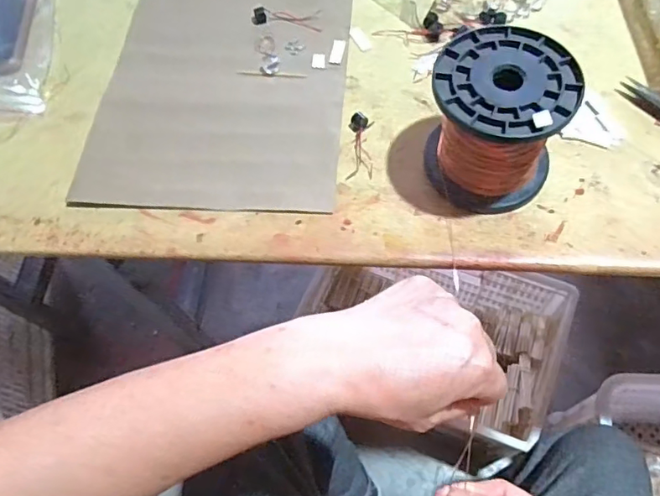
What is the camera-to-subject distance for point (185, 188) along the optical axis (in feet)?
1.40

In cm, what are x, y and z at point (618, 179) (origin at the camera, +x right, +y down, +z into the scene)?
(22.7, -5.4, 39.5)

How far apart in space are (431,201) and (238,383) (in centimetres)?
21.7

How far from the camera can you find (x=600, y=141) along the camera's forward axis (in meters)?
0.41

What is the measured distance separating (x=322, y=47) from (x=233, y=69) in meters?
0.08

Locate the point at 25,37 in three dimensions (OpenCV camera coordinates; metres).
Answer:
(-0.278, -0.192, 0.524)

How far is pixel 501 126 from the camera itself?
32.5 centimetres

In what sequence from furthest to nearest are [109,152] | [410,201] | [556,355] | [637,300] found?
[637,300], [556,355], [109,152], [410,201]

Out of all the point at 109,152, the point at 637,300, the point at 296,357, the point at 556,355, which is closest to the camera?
the point at 296,357

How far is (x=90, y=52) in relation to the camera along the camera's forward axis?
522 mm

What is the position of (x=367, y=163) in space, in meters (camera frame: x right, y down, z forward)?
(0.031, -0.067, 0.424)

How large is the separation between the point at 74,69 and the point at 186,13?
0.378 feet

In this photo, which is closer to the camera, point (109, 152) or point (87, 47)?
point (109, 152)

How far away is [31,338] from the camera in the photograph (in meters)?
1.09

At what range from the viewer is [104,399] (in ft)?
0.84

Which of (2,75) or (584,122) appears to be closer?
(584,122)

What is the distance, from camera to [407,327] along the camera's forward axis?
10.93 inches

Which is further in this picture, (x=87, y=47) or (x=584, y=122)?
(x=87, y=47)

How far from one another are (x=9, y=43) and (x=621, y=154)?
21.48 inches

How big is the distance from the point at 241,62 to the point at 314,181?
14.6cm

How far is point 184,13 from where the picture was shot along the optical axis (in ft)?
1.73

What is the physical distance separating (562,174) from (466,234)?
0.10 metres

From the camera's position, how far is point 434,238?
38.4cm
